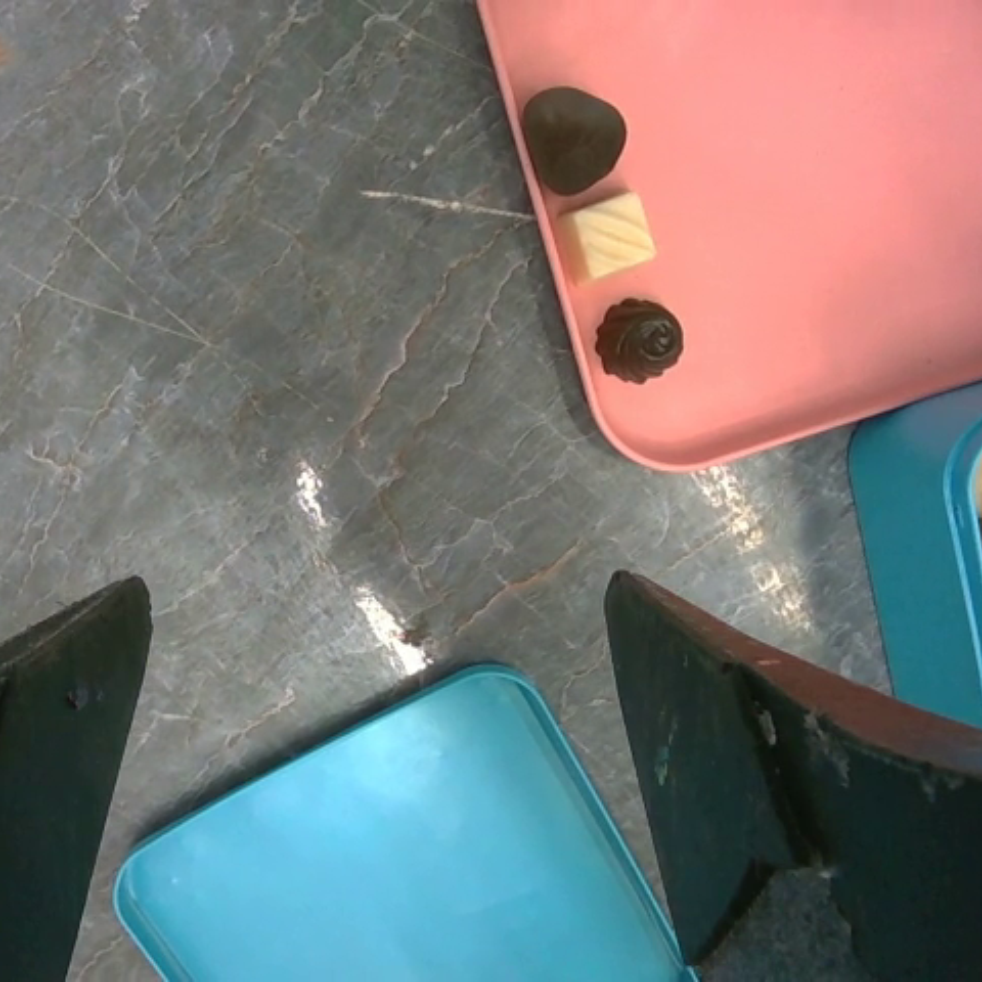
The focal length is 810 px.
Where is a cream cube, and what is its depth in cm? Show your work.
Position in the image: (604, 236)
Edges: (563, 253), (644, 224)
Apparent span = √((644 − 563)² + (253 − 224)²) = 86 px
Real span ≈ 2.7 cm
Distance from the camera = focal length × real span / apparent span = 810 × 2.7 / 86 = 25.4 cm
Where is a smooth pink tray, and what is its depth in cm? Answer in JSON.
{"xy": [827, 158], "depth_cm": 27.6}
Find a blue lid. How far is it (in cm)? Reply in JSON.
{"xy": [440, 843], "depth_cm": 31.7}
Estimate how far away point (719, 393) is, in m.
0.289
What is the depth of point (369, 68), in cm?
27.1
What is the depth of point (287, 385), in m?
0.289
